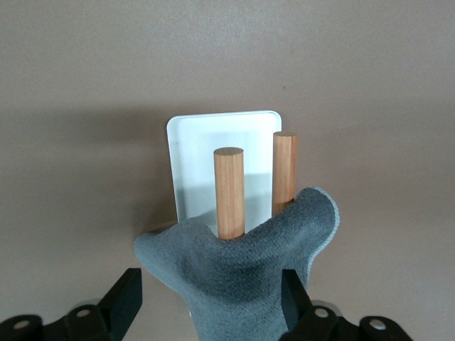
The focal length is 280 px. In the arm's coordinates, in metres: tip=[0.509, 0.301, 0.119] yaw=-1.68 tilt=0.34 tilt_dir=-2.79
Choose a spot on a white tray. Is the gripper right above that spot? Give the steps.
White tray: pixel (213, 138)
Spot straight below the gripper: (212, 277)
Gap right in the image ≈ 0.015 m
Gap up in the image ≈ 0.053 m
Image right, in the arm's axes = (cos(yaw), sin(yaw)) = (cos(-1.68), sin(-1.68)) = (-0.109, -0.994)
Image up, in the arm's axes = (-sin(yaw), cos(yaw)) = (0.994, -0.109)
Move = gap right × image right + gap up × image up = 0.015 × (-0.109, -0.994) + 0.053 × (0.994, -0.109) = (0.051, -0.021) m
Goal = tip + move = (0.509, 0.301) + (0.051, -0.021) = (0.560, 0.280) m
Length of the move = √(0.051² + (-0.021)²) = 0.055 m
Lined up (within 0.02 m)? 0.055 ≥ 0.02, so no
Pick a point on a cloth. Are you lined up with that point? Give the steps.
Cloth: pixel (242, 263)
Spot straight below the gripper: (212, 277)
Gap right in the image ≈ 0.016 m
Gap up in the image ≈ 0.019 m
Image right, in the arm's axes = (cos(yaw), sin(yaw)) = (cos(-1.68), sin(-1.68)) = (-0.109, -0.994)
Image up, in the arm's axes = (-sin(yaw), cos(yaw)) = (0.994, -0.109)
Move = gap right × image right + gap up × image up = 0.016 × (-0.109, -0.994) + 0.019 × (0.994, -0.109) = (0.017, -0.018) m
Goal = tip + move = (0.509, 0.301) + (0.017, -0.018) = (0.526, 0.283) m
Length of the move = √(0.017² + (-0.018)²) = 0.025 m
Lined up (within 0.02 m)? 0.025 ≥ 0.02, so no
